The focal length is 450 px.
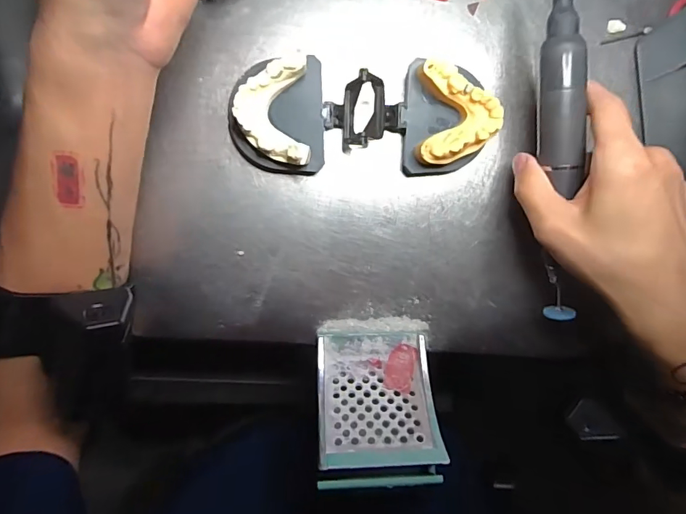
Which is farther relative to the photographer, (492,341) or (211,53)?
(492,341)

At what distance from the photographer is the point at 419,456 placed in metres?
0.26

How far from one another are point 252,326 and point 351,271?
0.257 ft

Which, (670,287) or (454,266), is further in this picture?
(454,266)

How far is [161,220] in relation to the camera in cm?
29.5

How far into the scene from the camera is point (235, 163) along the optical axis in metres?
0.30

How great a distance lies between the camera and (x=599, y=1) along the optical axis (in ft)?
1.00

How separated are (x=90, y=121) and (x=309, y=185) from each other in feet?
0.44

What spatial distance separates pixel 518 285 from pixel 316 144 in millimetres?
176

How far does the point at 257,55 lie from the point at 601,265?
24.4cm

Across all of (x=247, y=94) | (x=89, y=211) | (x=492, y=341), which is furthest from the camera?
(x=492, y=341)

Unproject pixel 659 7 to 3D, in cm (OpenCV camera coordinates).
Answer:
(22.8, -18.0, 31.1)

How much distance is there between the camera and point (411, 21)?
0.976ft

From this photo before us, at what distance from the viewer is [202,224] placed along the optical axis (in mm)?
298

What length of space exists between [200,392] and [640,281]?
349mm

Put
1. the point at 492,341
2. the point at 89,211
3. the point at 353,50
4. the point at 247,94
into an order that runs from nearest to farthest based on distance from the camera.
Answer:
the point at 89,211, the point at 247,94, the point at 353,50, the point at 492,341

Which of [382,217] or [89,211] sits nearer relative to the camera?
[89,211]

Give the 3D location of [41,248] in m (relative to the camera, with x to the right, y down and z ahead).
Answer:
(-0.144, -0.004, 0.220)

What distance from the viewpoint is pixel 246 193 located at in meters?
0.30

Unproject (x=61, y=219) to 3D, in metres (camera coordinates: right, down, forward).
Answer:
(-0.134, -0.018, 0.219)

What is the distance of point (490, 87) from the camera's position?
303mm

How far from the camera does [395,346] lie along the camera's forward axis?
12.27 inches

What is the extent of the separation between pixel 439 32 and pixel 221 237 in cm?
20.2
